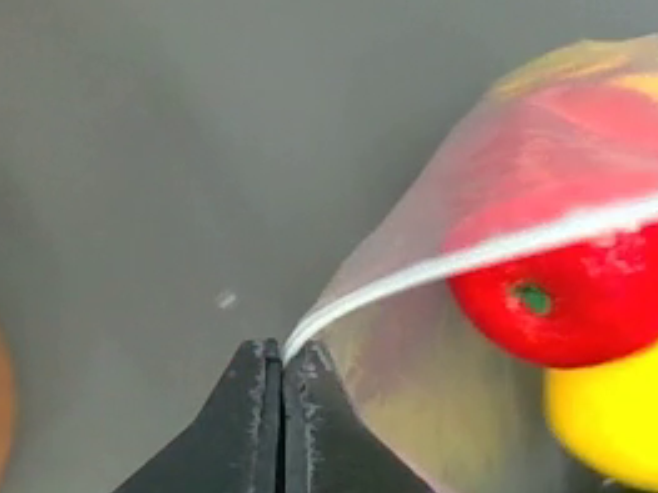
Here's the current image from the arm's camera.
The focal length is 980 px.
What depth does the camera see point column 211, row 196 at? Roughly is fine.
40 centimeters.
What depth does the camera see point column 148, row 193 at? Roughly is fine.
40 centimeters.
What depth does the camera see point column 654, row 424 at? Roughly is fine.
30 centimeters.
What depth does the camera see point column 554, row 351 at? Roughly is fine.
27 centimeters.
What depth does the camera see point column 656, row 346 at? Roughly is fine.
29 centimeters.
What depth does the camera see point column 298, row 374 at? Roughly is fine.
13 centimeters.
